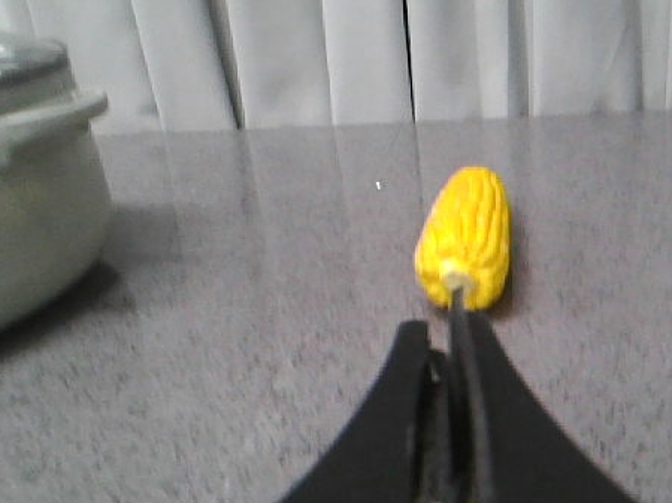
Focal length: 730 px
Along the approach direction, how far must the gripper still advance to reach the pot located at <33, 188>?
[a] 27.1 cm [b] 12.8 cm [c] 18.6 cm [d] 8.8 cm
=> [a] 27.1 cm
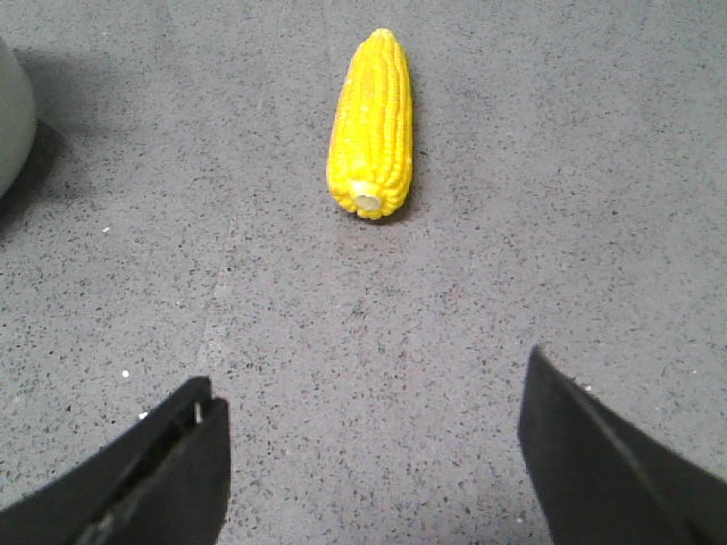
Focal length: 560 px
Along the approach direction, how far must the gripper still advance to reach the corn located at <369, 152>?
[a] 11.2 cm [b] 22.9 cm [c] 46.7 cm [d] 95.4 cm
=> [b] 22.9 cm
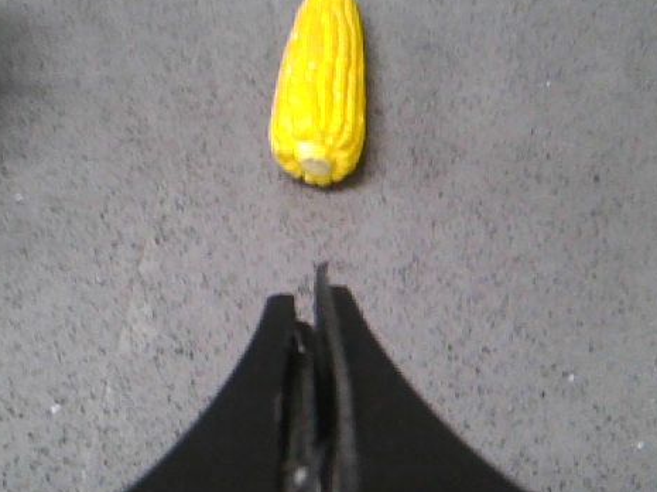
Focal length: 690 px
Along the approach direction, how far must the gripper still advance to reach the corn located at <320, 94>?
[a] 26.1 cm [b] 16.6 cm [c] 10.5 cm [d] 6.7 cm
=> [a] 26.1 cm
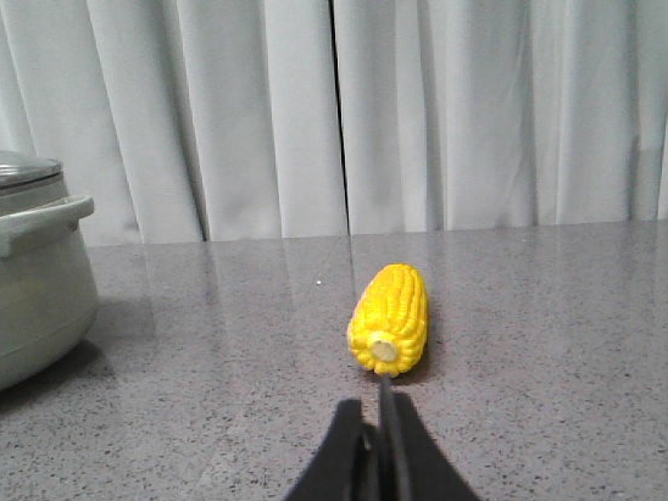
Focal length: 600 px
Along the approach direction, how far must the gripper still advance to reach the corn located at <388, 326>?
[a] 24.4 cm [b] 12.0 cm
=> [a] 24.4 cm
